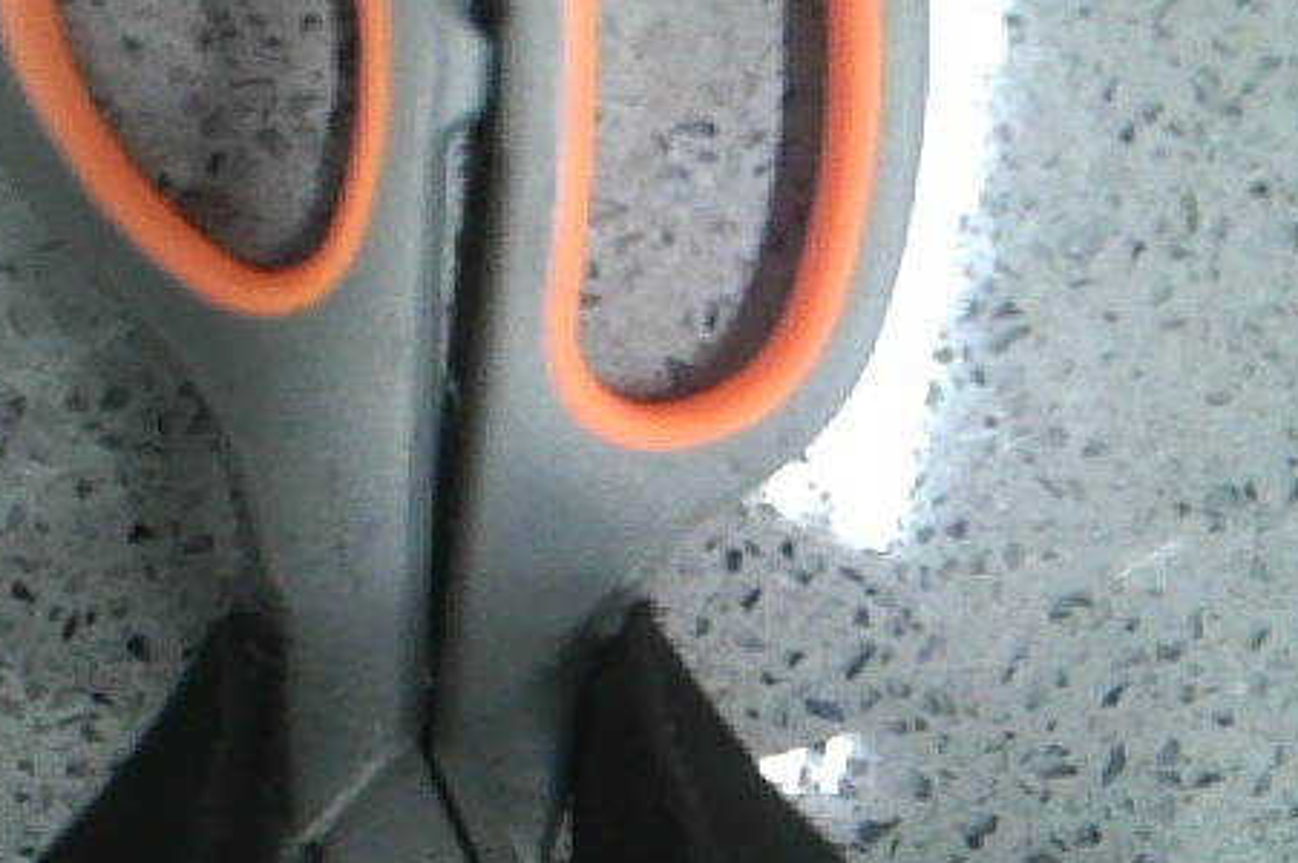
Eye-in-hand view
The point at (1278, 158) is 0.0 inches above the work surface.
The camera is 4.8 inches above the work surface.
